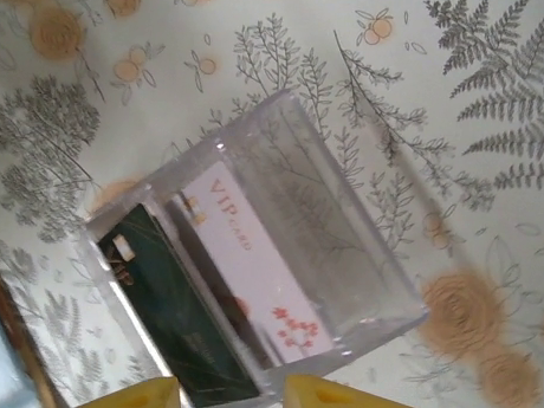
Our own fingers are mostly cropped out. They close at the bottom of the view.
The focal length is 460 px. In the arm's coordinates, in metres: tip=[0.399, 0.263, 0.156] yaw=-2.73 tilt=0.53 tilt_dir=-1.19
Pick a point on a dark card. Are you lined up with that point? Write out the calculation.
Dark card: pixel (182, 315)
Going straight down, the gripper lands at: (225, 329)
Offset right in the picture ≈ -0.018 m
Offset up in the picture ≈ 0.006 m
Picture right, in the arm's axes = (cos(yaw), sin(yaw)) = (cos(-2.73), sin(-2.73)) = (-0.916, -0.400)
Picture up, in the arm's axes = (-sin(yaw), cos(yaw)) = (0.400, -0.916)
Move = offset right × picture right + offset up × picture up = -0.018 × (-0.916, -0.400) + 0.006 × (0.400, -0.916) = (0.019, 0.002) m
New position = tip + move = (0.399, 0.263) + (0.019, 0.002) = (0.418, 0.265) m
Length of the move = √(0.019² + 0.002²) = 0.019 m
Lined up (within 0.02 m)? 0.019 < 0.02, so yes
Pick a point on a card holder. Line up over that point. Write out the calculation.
Card holder: pixel (276, 266)
Going straight down, the gripper lands at: (225, 329)
Offset right in the picture ≈ 0.020 m
Offset up in the picture ≈ 0.025 m
Picture right, in the arm's axes = (cos(yaw), sin(yaw)) = (cos(-2.73), sin(-2.73)) = (-0.916, -0.400)
Picture up, in the arm's axes = (-sin(yaw), cos(yaw)) = (0.400, -0.916)
Move = offset right × picture right + offset up × picture up = 0.020 × (-0.916, -0.400) + 0.025 × (0.400, -0.916) = (-0.008, -0.031) m
New position = tip + move = (0.399, 0.263) + (-0.008, -0.031) = (0.391, 0.232) m
Length of the move = √((-0.008)² + (-0.031)²) = 0.032 m
Lined up already (within 0.02 m)? 0.032 ≥ 0.02, so no
